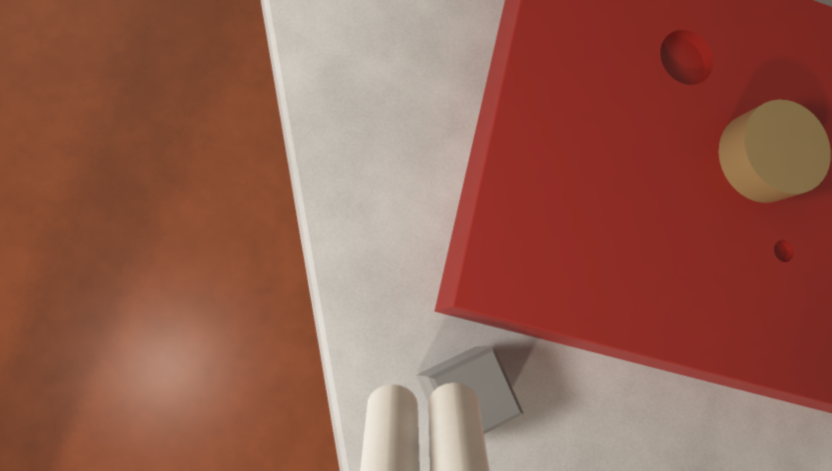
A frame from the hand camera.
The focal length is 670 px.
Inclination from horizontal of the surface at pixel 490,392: 0 degrees
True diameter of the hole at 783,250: 0.9 centimetres
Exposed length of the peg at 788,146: 1.6 centimetres
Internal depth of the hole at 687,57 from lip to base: 0.6 centimetres
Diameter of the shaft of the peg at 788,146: 3.9 centimetres
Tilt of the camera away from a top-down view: 15 degrees
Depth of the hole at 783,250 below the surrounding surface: 0.3 centimetres
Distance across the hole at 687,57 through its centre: 2.5 centimetres
